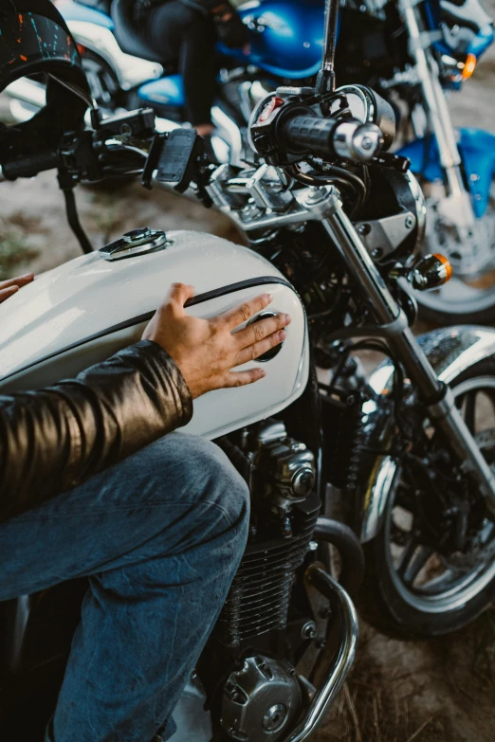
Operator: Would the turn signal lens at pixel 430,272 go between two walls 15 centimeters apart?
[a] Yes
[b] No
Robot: a
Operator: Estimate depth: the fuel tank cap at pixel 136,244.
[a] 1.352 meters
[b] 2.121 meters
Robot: a
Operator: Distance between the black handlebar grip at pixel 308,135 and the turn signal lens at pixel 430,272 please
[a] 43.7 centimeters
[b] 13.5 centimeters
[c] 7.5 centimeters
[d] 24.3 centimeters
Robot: a
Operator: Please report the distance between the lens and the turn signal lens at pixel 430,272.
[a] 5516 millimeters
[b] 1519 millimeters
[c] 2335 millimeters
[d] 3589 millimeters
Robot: b
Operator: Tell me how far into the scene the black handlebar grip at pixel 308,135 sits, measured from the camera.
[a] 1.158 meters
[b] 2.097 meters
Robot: a
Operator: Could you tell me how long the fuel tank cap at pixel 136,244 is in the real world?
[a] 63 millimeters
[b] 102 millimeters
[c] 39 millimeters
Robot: b
